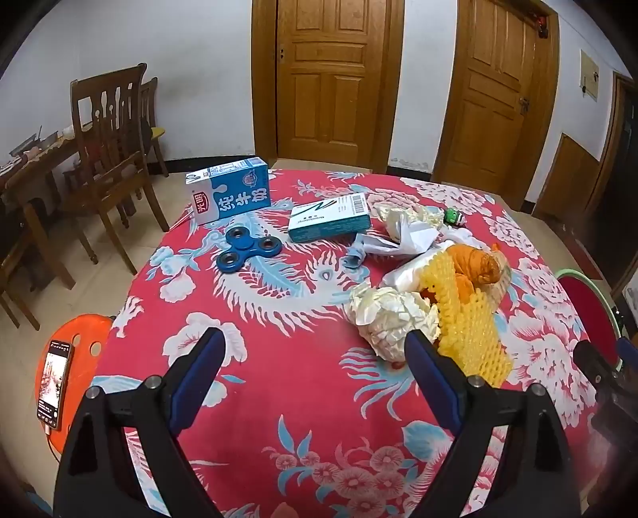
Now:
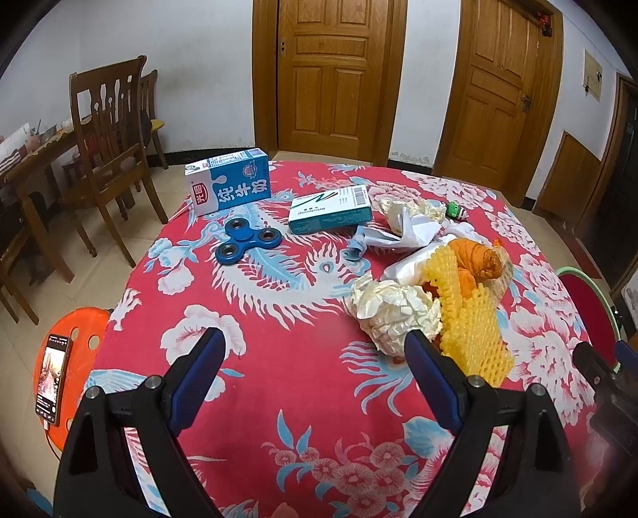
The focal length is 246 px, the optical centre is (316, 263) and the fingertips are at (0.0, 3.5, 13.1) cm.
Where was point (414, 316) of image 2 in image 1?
[411, 322]
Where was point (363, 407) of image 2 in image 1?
[363, 412]
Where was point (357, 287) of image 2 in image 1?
[356, 294]
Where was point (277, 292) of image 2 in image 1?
[278, 299]
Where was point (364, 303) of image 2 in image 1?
[363, 310]
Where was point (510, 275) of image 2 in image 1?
[508, 280]
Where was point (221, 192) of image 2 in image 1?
[222, 201]
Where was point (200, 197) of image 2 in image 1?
[201, 206]
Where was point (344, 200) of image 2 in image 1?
[343, 208]
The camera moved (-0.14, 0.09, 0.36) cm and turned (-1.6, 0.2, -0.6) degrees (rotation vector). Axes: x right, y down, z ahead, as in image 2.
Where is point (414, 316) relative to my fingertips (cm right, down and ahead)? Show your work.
Match in image 1: (411, 322)
Lens distortion: small
Corrected for the turn = (411, 322) rotated by (1.6, -0.2, 0.6) degrees = (409, 316)
Disparity in x = 409 - 414 = -5 px, too small to triangulate
Depth by eye ≈ 14.1 cm
Right of the camera ≈ 6.1 cm
Down from the camera ≈ 3.3 cm
From the fingertips = (right, down, depth) - fingertips = (6.1, 3.3, 14.1) - (0.0, 3.5, 13.1) = (6.1, -0.2, 1.0) cm
Would the fingertips close on that exact spot? no
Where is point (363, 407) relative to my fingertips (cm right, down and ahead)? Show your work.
Match in image 1: (363, 412)
Lens distortion: too large to triangulate
Depth by eye ≈ 14.5 cm
Right of the camera ≈ 3.2 cm
Down from the camera ≈ 9.8 cm
From the fingertips = (right, down, depth) - fingertips = (3.2, 9.8, 14.5) - (0.0, 3.5, 13.1) = (3.2, 6.3, 1.4) cm
Would the fingertips close on that exact spot? no
